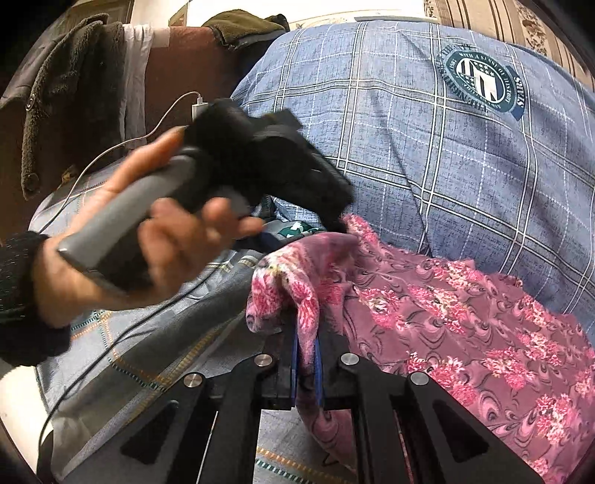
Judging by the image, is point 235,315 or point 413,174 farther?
point 413,174

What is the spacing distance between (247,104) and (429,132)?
386 millimetres

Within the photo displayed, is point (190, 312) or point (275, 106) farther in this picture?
point (275, 106)

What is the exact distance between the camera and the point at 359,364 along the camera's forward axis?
3.01 inches

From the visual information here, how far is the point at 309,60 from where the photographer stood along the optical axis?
13.63 inches

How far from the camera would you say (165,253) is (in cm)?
10.0

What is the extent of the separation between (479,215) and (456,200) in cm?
4.0

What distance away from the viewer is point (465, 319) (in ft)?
0.612

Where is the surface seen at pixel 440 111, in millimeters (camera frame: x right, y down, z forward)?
(208, -212, 248)

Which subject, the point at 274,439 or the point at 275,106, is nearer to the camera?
the point at 274,439

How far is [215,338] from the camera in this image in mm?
206

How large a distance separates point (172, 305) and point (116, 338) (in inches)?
3.25

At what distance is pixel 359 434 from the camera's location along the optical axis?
4.8cm

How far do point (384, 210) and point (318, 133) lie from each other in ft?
0.578

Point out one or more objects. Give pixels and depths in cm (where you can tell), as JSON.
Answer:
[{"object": "blue plaid quilt", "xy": [428, 130], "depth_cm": 26.7}, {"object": "pink floral garment", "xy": [446, 317], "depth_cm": 19.4}, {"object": "white charging cable", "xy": [123, 143]}]

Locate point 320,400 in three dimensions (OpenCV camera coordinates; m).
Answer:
(0.007, 0.051, 0.068)

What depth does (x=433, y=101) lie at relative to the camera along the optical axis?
0.250 meters

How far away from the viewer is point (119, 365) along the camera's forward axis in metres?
0.151
